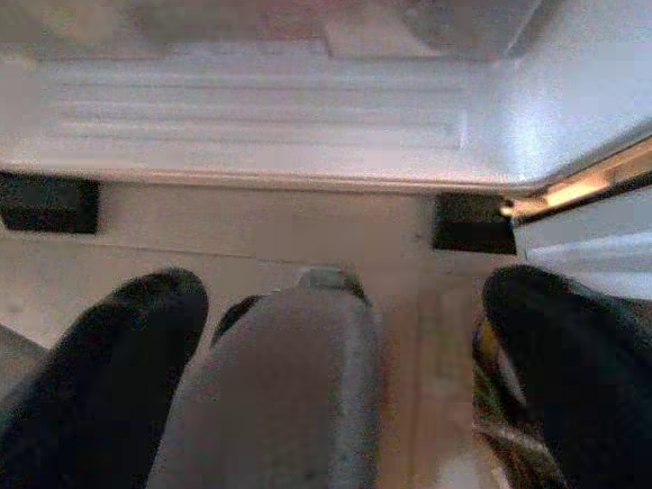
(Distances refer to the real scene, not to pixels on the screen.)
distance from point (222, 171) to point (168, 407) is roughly 38.7 cm
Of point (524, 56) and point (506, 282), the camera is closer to point (506, 282).
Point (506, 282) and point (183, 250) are 49.6 cm apart.
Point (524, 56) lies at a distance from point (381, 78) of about 11.3 cm.
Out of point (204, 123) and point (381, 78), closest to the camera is point (381, 78).
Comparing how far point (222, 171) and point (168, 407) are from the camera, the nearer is point (168, 407).
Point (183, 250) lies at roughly 54.4 cm from the camera.
